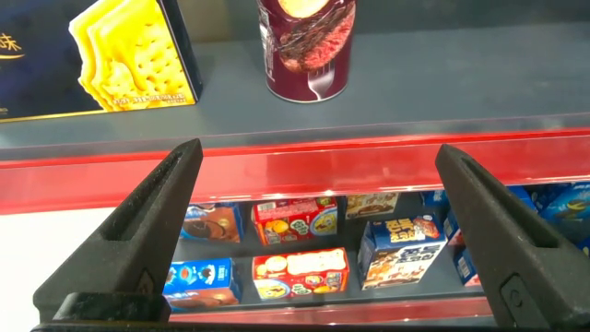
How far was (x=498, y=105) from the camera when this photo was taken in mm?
220

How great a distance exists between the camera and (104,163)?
204 mm

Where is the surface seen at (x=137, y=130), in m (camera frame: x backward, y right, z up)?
(-0.216, -0.112, 0.028)

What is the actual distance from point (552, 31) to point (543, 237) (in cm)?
29.5

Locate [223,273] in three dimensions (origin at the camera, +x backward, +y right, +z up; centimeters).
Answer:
(-46.3, -10.9, -16.0)

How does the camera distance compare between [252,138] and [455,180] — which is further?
[252,138]

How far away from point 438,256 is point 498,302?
519mm

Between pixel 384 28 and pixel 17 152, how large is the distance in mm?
313

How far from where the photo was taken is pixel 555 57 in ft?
0.829

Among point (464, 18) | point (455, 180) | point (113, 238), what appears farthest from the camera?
point (464, 18)

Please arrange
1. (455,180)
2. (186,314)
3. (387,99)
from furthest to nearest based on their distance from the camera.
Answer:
(186,314)
(387,99)
(455,180)

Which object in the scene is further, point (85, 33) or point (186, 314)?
point (186, 314)

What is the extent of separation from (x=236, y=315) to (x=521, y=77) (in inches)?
19.40

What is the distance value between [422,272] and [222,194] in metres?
0.402

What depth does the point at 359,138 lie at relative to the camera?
0.205m

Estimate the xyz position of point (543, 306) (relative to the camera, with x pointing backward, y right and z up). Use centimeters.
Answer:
(-7.1, 6.0, -3.3)

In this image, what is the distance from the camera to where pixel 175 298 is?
1.500 feet

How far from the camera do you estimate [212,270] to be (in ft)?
1.528

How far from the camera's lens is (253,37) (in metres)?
0.286

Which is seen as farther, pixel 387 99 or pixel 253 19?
pixel 253 19

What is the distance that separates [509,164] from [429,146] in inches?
2.60

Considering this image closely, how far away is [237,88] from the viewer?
0.789ft

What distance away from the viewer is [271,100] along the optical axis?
0.758ft
